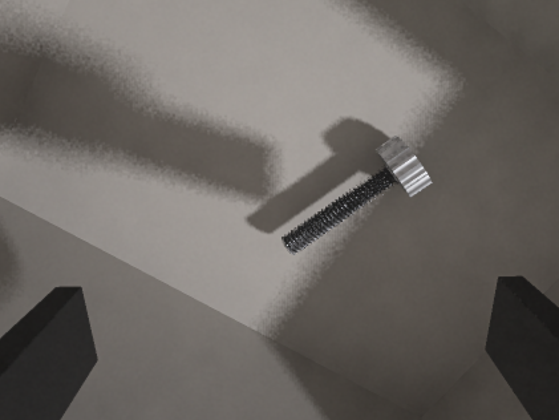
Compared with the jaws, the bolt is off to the right.
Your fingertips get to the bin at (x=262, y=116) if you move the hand 0.9 cm left, 4.0 cm up and 5.3 cm forward.
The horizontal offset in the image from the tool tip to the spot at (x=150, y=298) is 5.0 cm left.
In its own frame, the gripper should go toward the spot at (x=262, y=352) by 1.1 cm left and 4.8 cm down.
